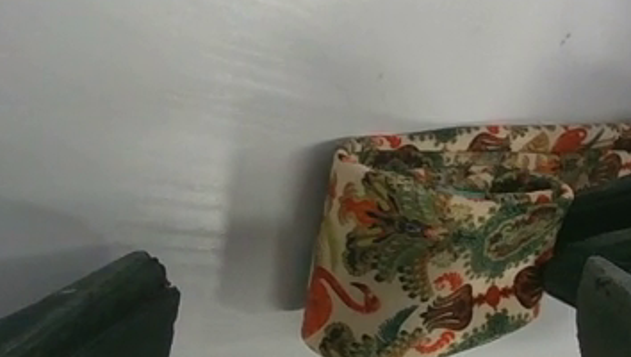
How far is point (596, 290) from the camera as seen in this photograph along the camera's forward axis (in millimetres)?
128

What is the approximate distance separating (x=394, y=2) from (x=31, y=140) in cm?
8.9

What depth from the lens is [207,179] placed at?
0.542 ft

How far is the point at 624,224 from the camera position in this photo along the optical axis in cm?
21.0

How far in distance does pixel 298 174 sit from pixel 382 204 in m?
0.02

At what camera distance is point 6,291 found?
0.476ft

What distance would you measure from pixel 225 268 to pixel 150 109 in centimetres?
4.1

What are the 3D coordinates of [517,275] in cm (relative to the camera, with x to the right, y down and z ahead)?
(5.1, 2.4, 19.0)

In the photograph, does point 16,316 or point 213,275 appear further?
point 213,275

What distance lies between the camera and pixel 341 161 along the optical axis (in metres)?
0.17

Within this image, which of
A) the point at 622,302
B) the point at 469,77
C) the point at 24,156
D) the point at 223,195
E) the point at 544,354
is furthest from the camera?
the point at 544,354

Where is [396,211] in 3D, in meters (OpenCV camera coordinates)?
(0.018, 0.007, 0.166)

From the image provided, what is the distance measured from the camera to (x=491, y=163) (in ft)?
0.68

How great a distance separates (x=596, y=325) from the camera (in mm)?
128

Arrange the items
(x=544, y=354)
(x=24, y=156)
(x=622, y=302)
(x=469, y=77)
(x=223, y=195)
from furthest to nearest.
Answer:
(x=544, y=354) > (x=469, y=77) > (x=223, y=195) > (x=24, y=156) > (x=622, y=302)

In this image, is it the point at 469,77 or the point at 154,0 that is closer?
the point at 154,0

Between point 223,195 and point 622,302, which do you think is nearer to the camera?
point 622,302

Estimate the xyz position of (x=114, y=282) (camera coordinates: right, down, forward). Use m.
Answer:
(-0.032, 0.017, 0.127)

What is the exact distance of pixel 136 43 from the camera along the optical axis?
14.8cm

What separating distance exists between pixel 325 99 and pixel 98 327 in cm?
8.2

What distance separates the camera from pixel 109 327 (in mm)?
121

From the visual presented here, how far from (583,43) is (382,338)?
0.417 ft
